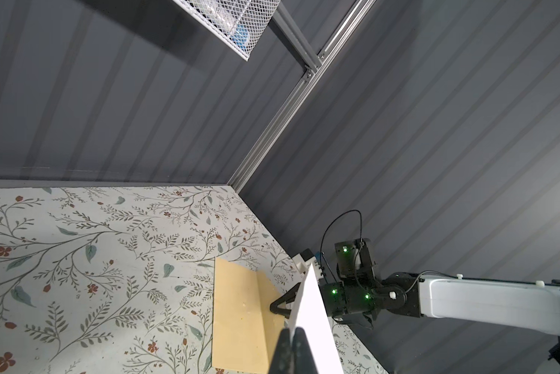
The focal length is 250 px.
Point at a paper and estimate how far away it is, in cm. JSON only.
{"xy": [247, 327], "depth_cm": 48.4}
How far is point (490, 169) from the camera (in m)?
0.603
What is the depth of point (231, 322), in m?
0.468
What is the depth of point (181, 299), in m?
0.434
